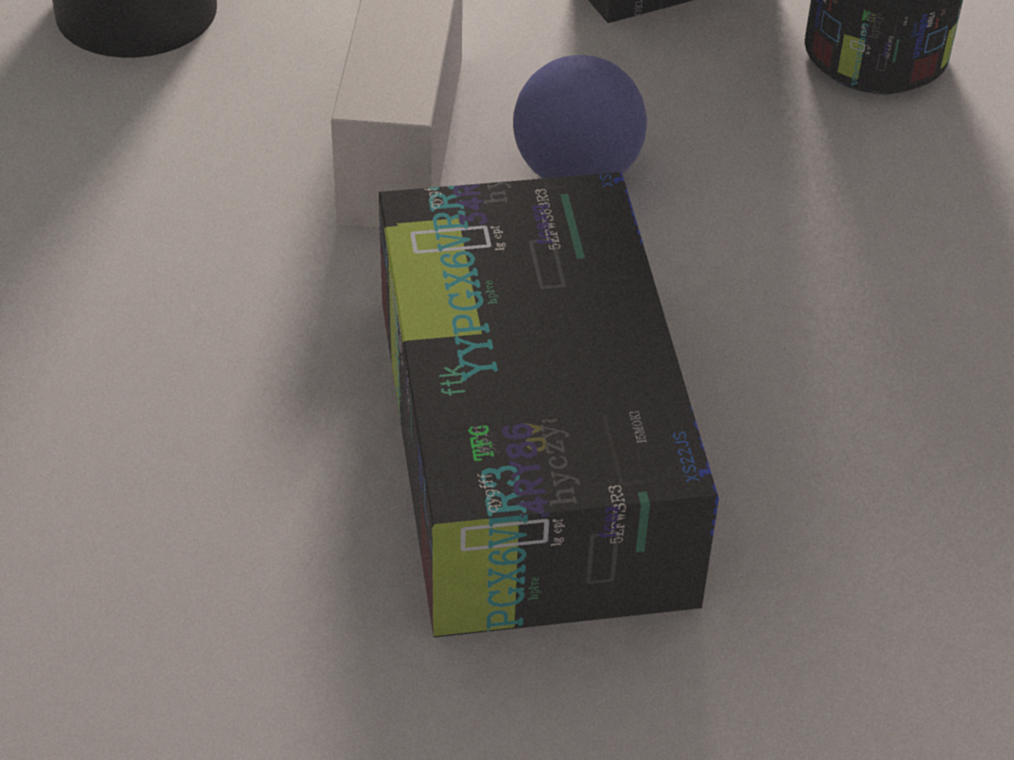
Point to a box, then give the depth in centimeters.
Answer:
[541, 406], 65.8 centimeters

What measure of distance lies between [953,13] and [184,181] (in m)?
0.347

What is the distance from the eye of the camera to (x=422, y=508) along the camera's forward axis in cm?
65.6

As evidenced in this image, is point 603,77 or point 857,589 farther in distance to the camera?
point 603,77

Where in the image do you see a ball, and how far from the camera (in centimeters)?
(579, 118), 78.9 centimeters

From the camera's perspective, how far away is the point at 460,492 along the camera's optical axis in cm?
63.1

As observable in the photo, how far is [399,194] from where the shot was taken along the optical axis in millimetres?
733

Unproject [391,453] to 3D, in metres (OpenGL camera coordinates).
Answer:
(-0.043, -0.028, -0.723)

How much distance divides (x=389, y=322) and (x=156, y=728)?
18.5 cm

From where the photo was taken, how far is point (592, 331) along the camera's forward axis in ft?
2.245

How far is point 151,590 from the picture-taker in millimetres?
676

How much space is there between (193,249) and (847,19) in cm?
30.5

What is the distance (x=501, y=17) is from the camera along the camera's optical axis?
3.009 ft

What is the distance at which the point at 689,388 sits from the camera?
750 mm

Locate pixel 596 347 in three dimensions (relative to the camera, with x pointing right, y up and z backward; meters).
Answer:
(0.031, 0.011, -0.679)

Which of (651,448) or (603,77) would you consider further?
(603,77)

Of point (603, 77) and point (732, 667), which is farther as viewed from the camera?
point (603, 77)

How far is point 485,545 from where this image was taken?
63.2 cm

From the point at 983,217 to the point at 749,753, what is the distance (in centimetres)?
29.7
